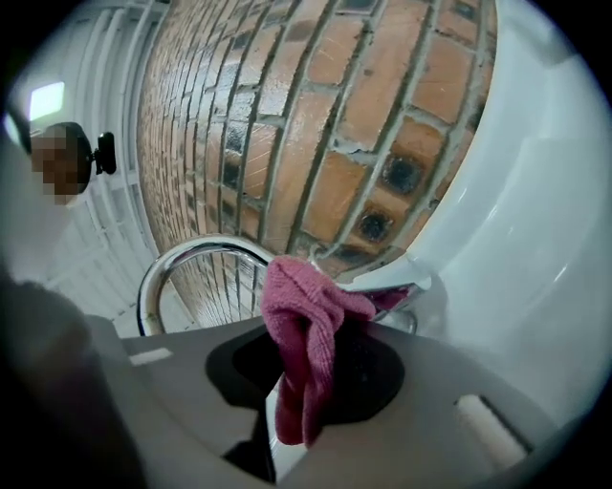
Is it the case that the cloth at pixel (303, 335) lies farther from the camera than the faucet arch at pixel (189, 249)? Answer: No
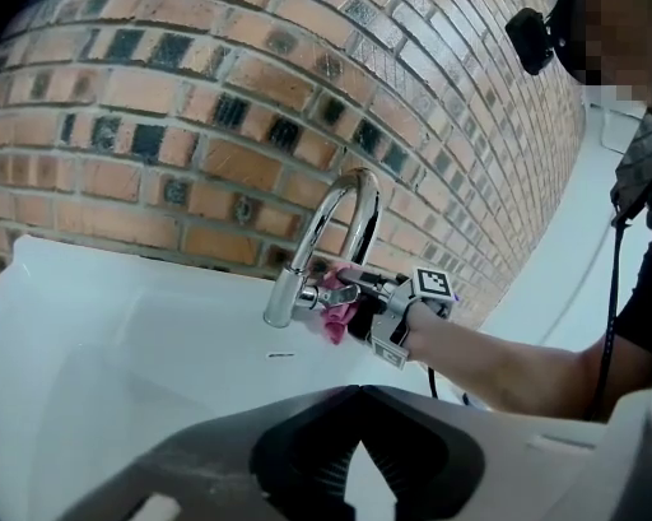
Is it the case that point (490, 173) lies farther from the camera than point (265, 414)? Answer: Yes
